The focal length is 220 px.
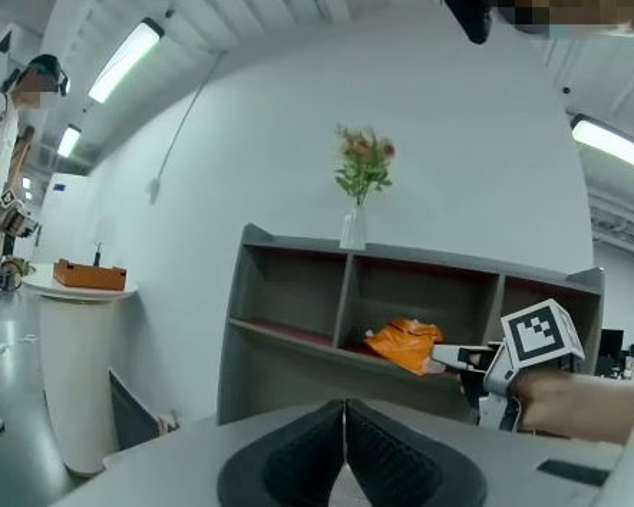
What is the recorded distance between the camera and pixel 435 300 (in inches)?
19.18

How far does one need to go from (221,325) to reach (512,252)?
0.98 meters

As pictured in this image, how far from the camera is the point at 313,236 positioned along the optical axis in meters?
0.69

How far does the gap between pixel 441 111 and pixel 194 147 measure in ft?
4.03

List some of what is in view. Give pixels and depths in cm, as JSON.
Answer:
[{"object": "pack", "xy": [403, 345], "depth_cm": 36.9}]

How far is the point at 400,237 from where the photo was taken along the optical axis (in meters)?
0.58

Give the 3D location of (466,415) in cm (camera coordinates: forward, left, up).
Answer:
(36.7, -37.0, -39.7)

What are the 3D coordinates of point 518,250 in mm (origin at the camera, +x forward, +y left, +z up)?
(443, -536, 29)

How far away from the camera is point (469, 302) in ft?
1.47

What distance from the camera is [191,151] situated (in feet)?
3.75

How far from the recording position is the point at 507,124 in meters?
0.53

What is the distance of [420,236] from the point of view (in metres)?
0.56

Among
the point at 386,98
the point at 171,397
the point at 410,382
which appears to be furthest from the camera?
the point at 171,397

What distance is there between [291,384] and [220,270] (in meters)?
0.50

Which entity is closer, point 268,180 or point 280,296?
point 280,296

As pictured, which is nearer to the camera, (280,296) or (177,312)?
(280,296)

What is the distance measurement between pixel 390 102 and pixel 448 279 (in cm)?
67.0

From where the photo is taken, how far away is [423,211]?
1.879 ft
